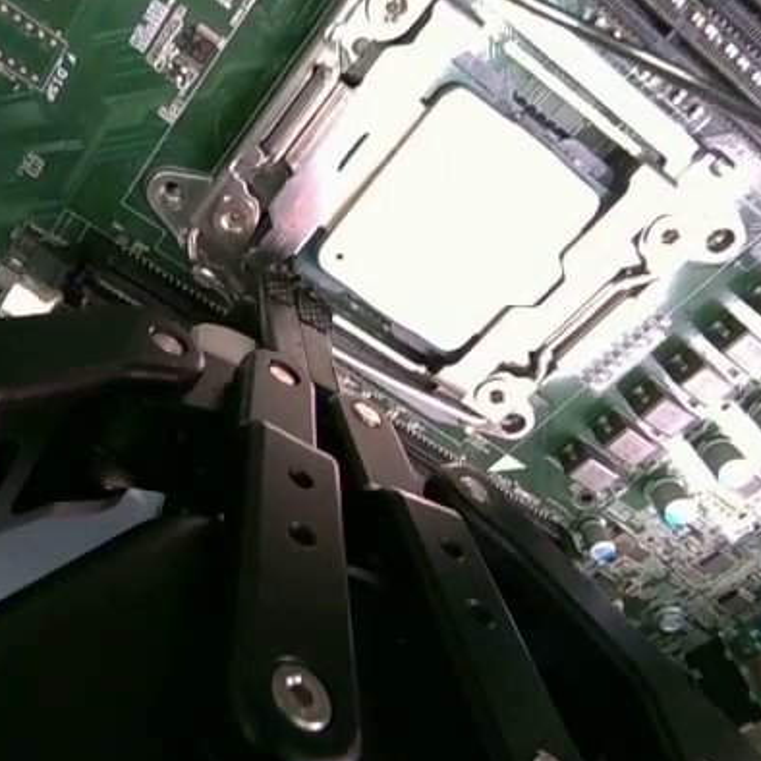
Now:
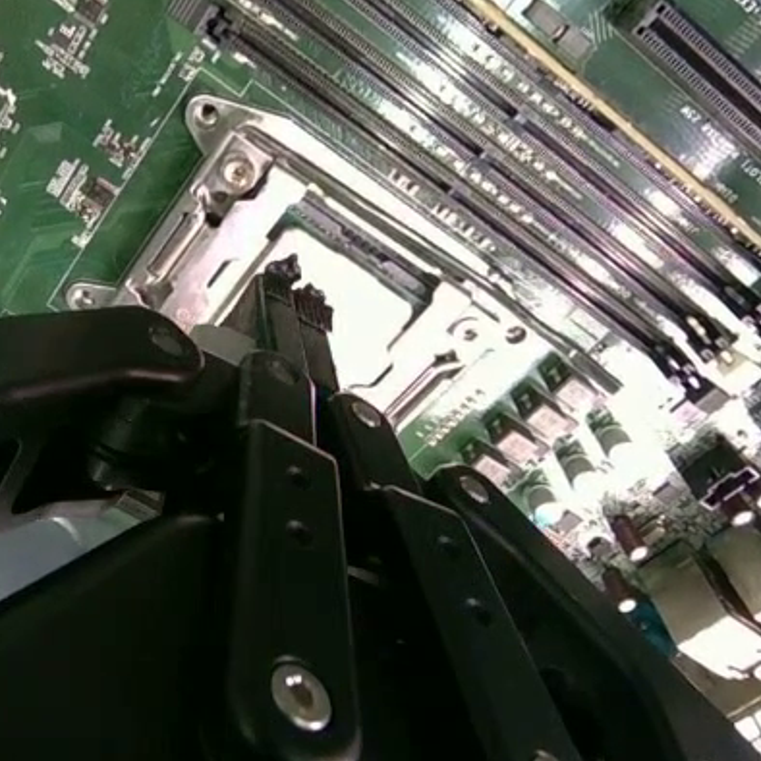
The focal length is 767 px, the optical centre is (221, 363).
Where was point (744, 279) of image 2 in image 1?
out of view
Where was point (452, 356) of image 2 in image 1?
[639, 268]
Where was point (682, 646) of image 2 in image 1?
out of view
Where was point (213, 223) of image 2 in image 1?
[351, 81]
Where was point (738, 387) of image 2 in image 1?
out of view
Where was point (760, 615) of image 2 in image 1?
out of view
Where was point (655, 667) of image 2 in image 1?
on the gripper
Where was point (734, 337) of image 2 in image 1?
out of view
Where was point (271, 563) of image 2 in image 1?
on the gripper
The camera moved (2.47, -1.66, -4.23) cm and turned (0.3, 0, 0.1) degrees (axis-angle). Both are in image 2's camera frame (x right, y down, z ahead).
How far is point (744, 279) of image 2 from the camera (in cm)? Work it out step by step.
Match in image 1: out of view, so can't triangulate
Estimated depth ~ 17.6 cm
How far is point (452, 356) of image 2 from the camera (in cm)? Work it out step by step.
Match in image 1: (639, 268)
Lens distortion: small
With the camera's turn undone = (639, 268) rotated by (-0.3, 0, -0.1) degrees = (639, 271)
Parallax in x = 639 - 452 = 187 px
Pixels from centre = 639 - 221 = 418 px
Depth = (focal length * move right - pixels from centre * move ahead) / parallax = (767 * 2.47 - 418 * (-4.23)) / 187 = (1894.49 - (-1768.14)) / 187 = 3662.63 / 187 = 19.6 cm
